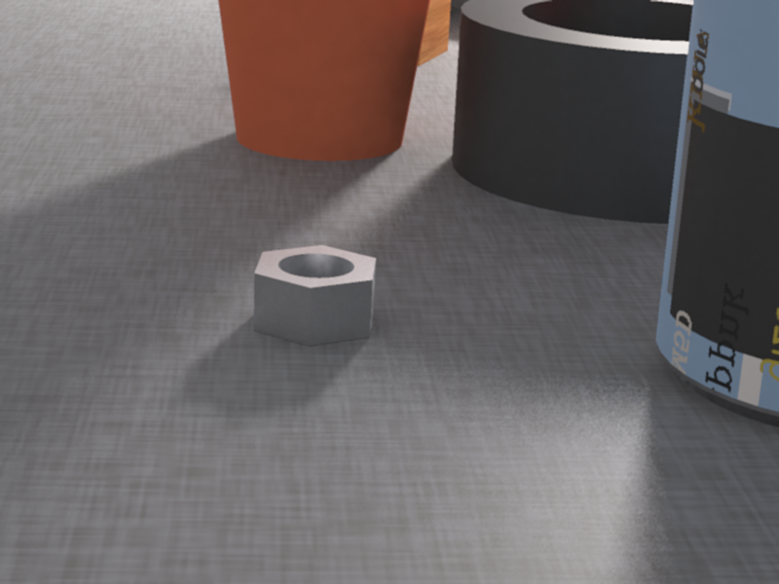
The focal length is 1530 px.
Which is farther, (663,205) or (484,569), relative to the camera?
(663,205)

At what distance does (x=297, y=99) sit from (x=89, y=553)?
247 mm

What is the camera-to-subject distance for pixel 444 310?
35.5 centimetres

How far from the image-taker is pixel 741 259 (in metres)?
0.29

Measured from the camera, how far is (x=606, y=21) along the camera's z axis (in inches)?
19.81

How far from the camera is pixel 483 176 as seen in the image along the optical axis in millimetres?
453

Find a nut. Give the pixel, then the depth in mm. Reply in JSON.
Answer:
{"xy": [315, 300], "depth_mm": 326}

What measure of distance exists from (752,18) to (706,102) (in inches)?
0.82

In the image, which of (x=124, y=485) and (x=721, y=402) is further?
(x=721, y=402)

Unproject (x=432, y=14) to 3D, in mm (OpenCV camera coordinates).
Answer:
(18, -115, 631)

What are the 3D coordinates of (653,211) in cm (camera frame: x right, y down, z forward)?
(7.4, -2.2, 42.7)

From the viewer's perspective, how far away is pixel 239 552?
24.5 centimetres

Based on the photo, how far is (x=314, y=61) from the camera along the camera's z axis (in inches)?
18.17

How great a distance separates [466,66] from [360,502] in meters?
0.22

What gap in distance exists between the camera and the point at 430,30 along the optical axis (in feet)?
2.07

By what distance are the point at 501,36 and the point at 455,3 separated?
33.3 centimetres

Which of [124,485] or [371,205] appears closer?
[124,485]

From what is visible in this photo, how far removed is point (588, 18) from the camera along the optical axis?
501mm
